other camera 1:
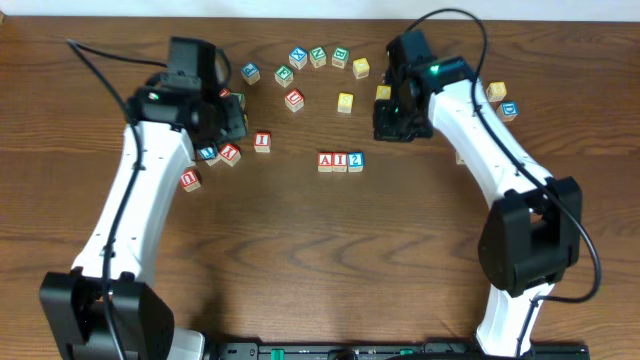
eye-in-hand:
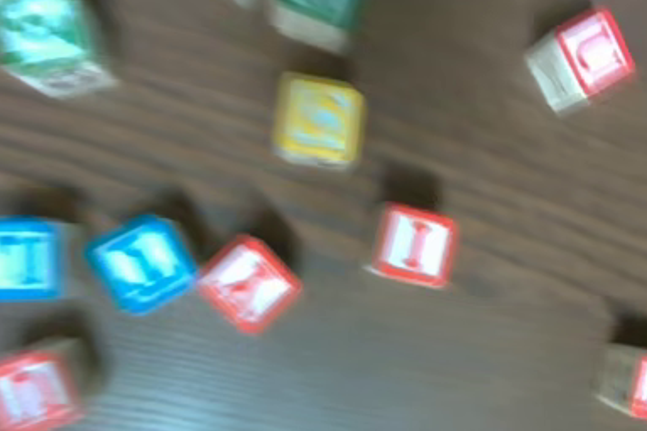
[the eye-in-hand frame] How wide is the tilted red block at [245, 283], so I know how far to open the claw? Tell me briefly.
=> It measures about 36 millimeters.
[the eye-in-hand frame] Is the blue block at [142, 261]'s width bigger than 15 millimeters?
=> Yes.
